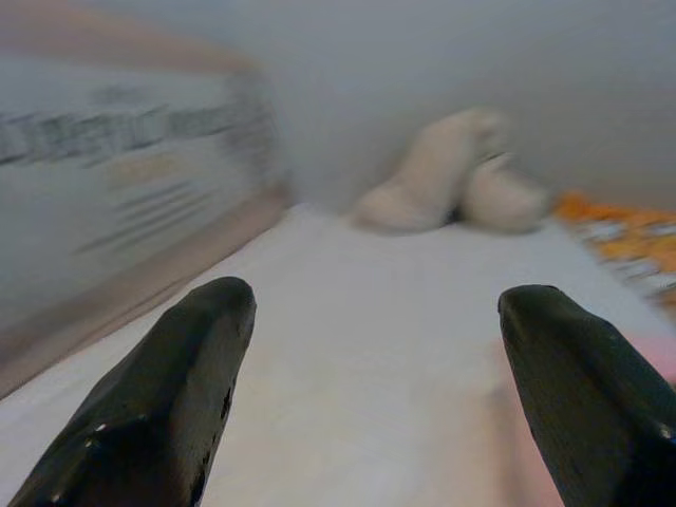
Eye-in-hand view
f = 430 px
What is the depth value of the spot at column 548, row 392?
(a) 0.080 m (b) 0.048 m (c) 0.018 m (d) 0.029 m
(a)

What's the depth of the spot at column 297, row 476 in this frame?
(a) 0.198 m (b) 0.387 m (c) 0.102 m (d) 0.753 m
(b)

Find the distance between the spot at column 193, row 315 and the spot at column 548, row 392.
(a) 0.033 m (b) 0.067 m
(b)

How far does the spot at column 176, row 200 lie from the point of view of this shot?
(a) 2.308 m (b) 1.164 m (c) 1.640 m (d) 0.827 m
(d)

Find the distance between the spot at column 200, row 343 and the camera.
(a) 0.041 m (b) 0.071 m
(b)

Tell me the distance from the viewpoint to the spot at column 448, row 413.
(a) 0.076 m (b) 0.466 m (c) 0.139 m (d) 0.255 m
(b)

Which is nearer to the camera, would you say: the spot at column 50, row 167 or the spot at column 193, row 315?
(a) the spot at column 50, row 167 (b) the spot at column 193, row 315
(b)

